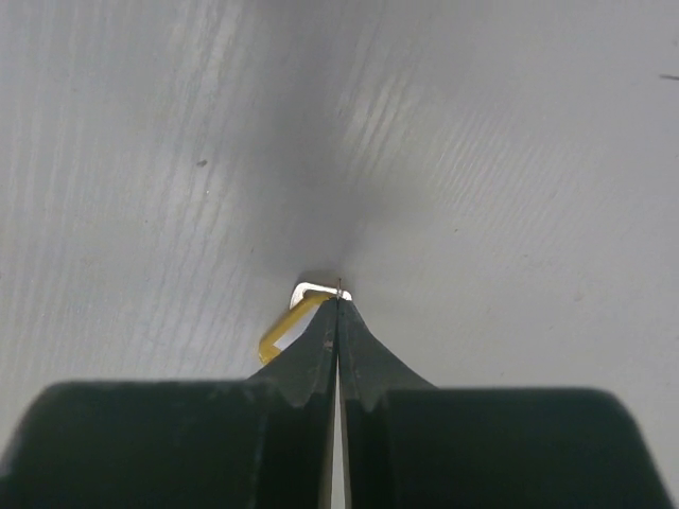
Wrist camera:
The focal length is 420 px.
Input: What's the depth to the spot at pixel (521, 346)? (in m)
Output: 0.192
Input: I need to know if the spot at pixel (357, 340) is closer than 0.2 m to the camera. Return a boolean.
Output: true
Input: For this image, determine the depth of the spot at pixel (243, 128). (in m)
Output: 0.130
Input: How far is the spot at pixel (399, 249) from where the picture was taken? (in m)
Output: 0.159
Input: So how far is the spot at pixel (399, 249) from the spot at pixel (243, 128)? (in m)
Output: 0.071
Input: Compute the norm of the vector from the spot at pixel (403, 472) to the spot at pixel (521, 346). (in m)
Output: 0.183
